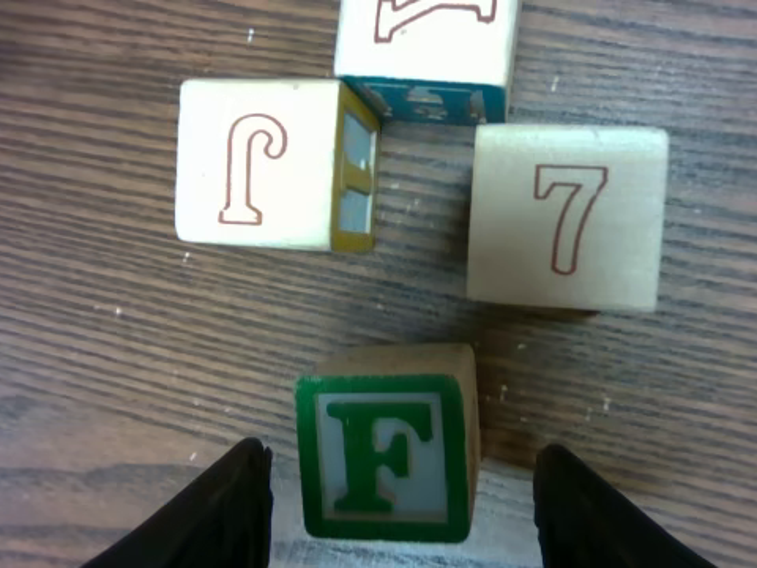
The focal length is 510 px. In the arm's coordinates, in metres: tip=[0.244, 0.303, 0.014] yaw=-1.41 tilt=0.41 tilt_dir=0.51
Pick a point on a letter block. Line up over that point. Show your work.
Letter block: at (278, 134)
Spot straight below the gripper: (413, 469)
Gap right in the image ≈ -0.022 m
Gap up in the image ≈ 0.061 m
Image right, in the arm's axes = (cos(yaw), sin(yaw)) = (cos(-1.41), sin(-1.41)) = (0.160, -0.987)
Image up, in the arm's axes = (-sin(yaw), cos(yaw)) = (0.987, 0.160)
Move = gap right × image right + gap up × image up = -0.022 × (0.160, -0.987) + 0.061 × (0.987, 0.160) = (0.057, 0.031) m
Target = tip + move = (0.244, 0.303) + (0.057, 0.031) = (0.301, 0.334) m
Length of the move = √(0.057² + 0.031²) = 0.065 m
Lined up to begin with (within 0.02 m)? 0.065 ≥ 0.02, so no
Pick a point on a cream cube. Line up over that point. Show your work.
Cream cube: at (568, 180)
Spot straight below the gripper: (413, 469)
Gap right in the image ≈ 0.027 m
Gap up in the image ≈ 0.052 m
Image right, in the arm's axes = (cos(yaw), sin(yaw)) = (cos(-1.41), sin(-1.41)) = (0.160, -0.987)
Image up, in the arm's axes = (-sin(yaw), cos(yaw)) = (0.987, 0.160)
Move = gap right × image right + gap up × image up = 0.027 × (0.160, -0.987) + 0.052 × (0.987, 0.160) = (0.056, -0.018) m
Target = tip + move = (0.244, 0.303) + (0.056, -0.018) = (0.300, 0.285) m
Length of the move = √(0.056² + (-0.018)²) = 0.059 m
Lined up to begin with (within 0.02 m)? 0.059 ≥ 0.02, so no
